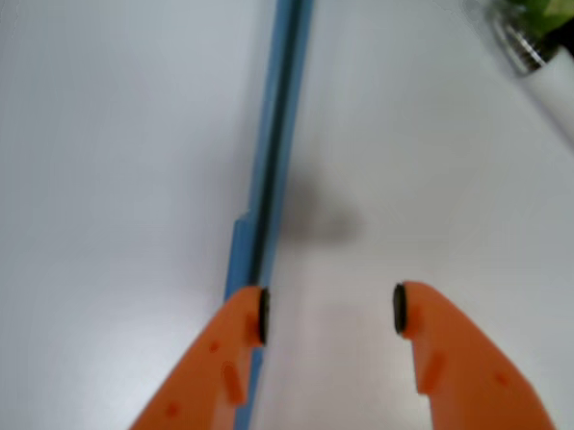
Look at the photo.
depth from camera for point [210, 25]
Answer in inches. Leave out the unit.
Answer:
3.0
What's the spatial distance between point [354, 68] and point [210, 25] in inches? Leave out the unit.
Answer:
1.4
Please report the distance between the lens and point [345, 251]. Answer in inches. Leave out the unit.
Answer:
3.3
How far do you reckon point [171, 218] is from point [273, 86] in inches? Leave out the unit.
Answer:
1.6
